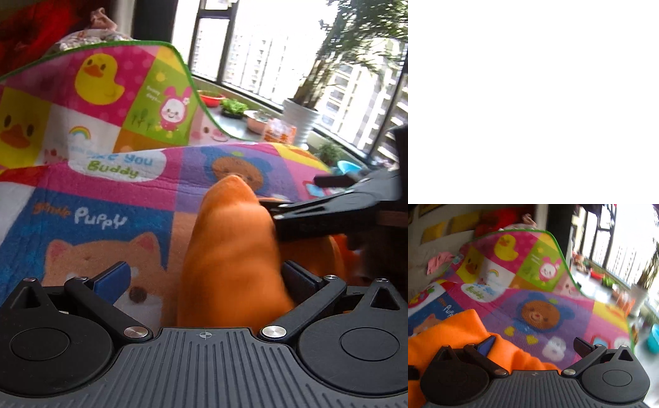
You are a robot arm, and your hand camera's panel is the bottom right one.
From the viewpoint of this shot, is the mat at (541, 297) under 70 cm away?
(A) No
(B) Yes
(B) Yes
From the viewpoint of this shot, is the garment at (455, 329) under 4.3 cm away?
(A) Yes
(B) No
(B) No
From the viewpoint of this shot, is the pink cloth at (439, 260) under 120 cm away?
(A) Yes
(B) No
(A) Yes
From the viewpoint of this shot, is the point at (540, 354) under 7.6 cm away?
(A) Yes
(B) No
(B) No
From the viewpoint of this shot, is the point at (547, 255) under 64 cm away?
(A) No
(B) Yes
(B) Yes
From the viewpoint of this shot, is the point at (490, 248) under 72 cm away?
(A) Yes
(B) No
(A) Yes
